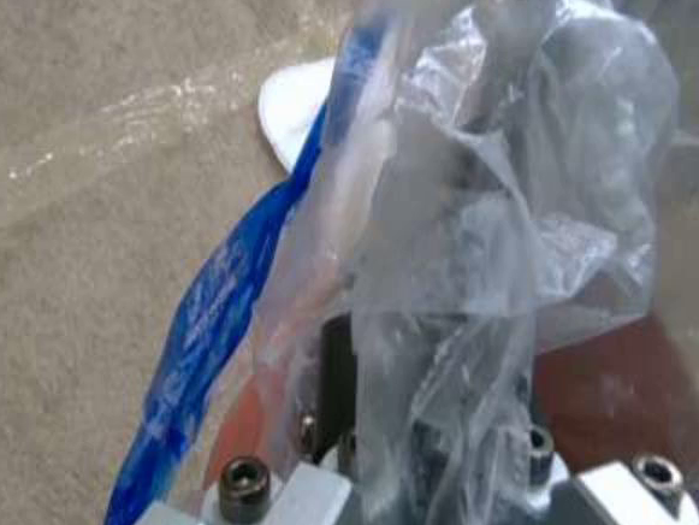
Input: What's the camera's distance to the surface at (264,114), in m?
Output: About 0.608 m.
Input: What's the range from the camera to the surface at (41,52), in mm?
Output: About 486 mm.
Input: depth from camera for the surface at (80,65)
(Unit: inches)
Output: About 19.8 in.
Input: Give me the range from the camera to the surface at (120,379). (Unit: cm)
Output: About 43.0 cm.
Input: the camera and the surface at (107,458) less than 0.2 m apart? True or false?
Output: False.
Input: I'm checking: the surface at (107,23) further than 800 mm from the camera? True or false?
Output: False.
